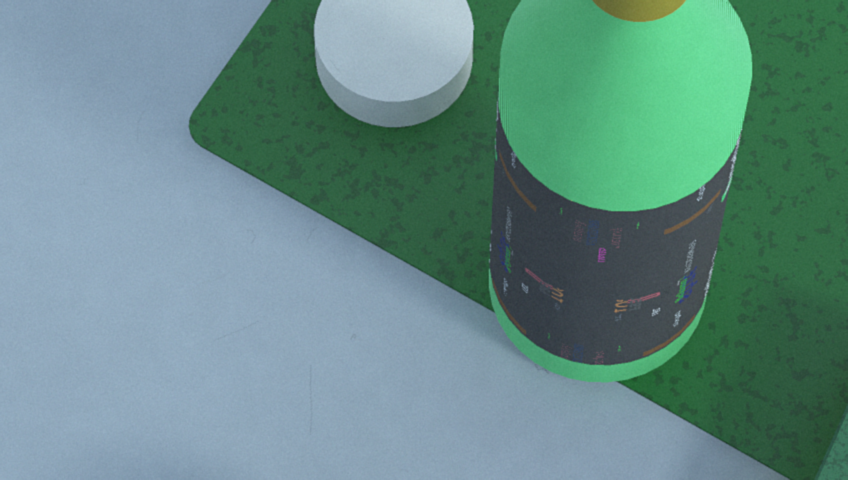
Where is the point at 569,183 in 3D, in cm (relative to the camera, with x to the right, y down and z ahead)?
(4.0, -1.5, 92.1)

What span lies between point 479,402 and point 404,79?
107mm

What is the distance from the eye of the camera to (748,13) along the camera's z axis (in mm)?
1103

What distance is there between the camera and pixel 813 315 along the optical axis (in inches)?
41.76

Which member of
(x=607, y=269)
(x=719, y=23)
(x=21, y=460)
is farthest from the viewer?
(x=21, y=460)

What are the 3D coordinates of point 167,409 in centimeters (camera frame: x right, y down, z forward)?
(-8.0, 5.3, 104.9)

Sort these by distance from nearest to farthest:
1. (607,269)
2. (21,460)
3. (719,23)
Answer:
(719,23), (607,269), (21,460)

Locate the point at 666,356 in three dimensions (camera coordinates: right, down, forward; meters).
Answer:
(0.076, 0.036, 1.050)

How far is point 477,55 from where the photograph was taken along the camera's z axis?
1.097m

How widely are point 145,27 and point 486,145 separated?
12.0 cm

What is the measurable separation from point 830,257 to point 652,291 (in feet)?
0.334

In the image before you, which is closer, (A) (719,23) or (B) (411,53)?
(A) (719,23)

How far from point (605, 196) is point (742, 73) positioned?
50 mm

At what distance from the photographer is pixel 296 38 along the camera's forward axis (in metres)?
1.099

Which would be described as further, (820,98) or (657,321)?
(820,98)

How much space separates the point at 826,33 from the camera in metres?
1.100

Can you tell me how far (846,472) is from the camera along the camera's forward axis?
3.279 feet

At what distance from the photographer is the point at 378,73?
42.22 inches

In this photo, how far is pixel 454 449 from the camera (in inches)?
41.11

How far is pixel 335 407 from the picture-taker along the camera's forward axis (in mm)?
1050

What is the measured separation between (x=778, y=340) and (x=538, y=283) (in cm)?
10.0

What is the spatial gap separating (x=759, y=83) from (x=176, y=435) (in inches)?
8.75

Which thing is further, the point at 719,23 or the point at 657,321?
the point at 657,321
